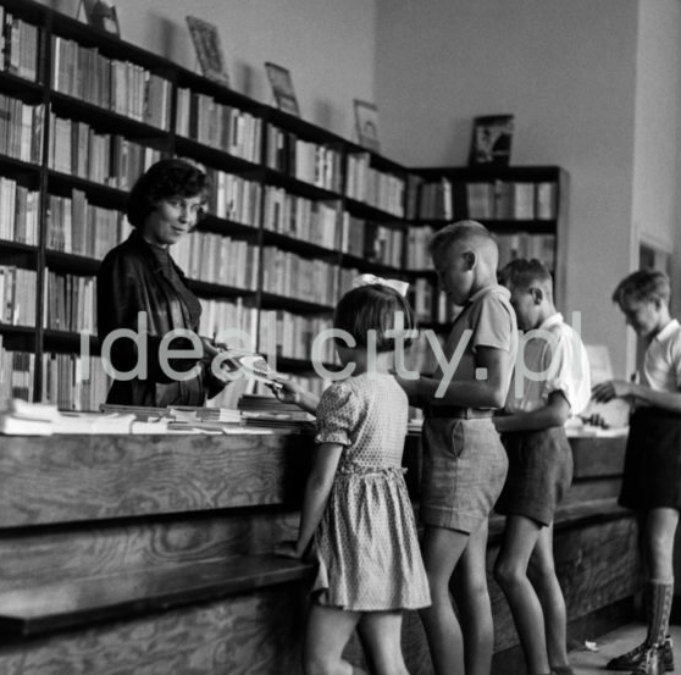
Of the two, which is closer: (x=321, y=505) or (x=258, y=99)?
(x=321, y=505)

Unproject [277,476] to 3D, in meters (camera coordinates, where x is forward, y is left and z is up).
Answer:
(3.10, 0.14, -0.32)

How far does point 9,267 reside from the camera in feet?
17.6

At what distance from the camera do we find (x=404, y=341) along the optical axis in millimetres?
3109

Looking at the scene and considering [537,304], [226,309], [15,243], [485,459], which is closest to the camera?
[485,459]

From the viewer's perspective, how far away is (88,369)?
5.81m

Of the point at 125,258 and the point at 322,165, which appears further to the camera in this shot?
the point at 322,165

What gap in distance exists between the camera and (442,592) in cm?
334

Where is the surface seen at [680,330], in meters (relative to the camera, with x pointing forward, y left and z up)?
(4.84, -1.21, 0.03)

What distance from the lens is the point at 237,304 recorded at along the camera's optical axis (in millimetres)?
7069

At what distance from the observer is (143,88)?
20.2 ft

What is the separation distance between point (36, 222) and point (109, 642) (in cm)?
324

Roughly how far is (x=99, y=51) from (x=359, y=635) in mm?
3743

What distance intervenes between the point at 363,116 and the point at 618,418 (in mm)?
2522

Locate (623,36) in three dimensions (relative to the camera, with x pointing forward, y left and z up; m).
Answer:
(8.70, -1.81, 1.93)

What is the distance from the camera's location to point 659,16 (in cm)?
907

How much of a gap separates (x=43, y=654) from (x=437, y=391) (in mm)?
1340

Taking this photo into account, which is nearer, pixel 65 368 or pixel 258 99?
pixel 65 368

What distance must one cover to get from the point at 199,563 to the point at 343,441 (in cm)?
41

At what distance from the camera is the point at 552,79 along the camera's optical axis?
8885 mm

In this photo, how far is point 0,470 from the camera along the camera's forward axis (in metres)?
2.26

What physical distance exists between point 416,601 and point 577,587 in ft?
8.30

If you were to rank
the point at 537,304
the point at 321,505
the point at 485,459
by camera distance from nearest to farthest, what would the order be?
the point at 321,505, the point at 485,459, the point at 537,304
